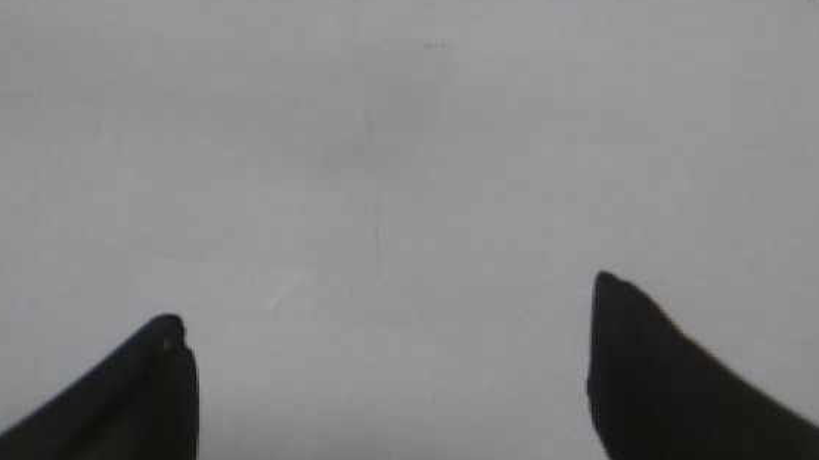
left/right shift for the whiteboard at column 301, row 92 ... Left: 0.041 metres
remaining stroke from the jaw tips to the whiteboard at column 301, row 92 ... 0.219 metres
